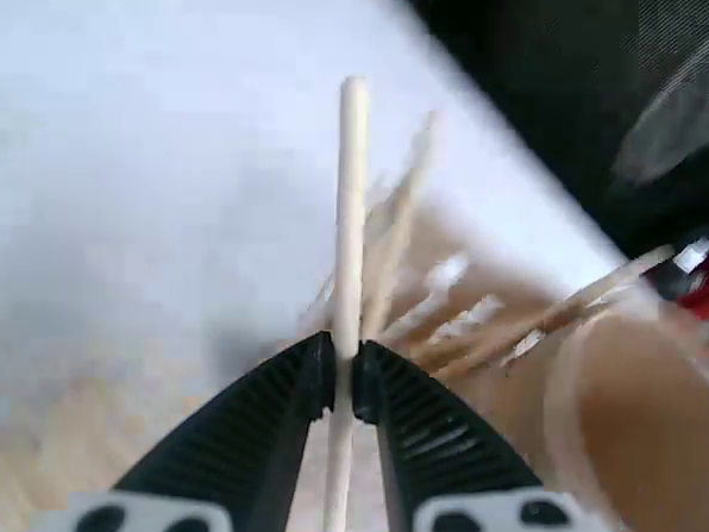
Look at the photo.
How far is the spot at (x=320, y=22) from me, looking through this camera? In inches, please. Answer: 17.8 inches.
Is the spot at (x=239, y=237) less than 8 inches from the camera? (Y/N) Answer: N.
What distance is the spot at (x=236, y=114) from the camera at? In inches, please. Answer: 15.0 inches.
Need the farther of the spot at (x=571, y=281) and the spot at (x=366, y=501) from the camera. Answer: The spot at (x=571, y=281).
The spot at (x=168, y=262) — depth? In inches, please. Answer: 12.7 inches.
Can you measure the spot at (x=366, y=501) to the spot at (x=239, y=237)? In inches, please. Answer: 6.9 inches.
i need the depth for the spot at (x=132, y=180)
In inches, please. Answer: 13.2 inches.
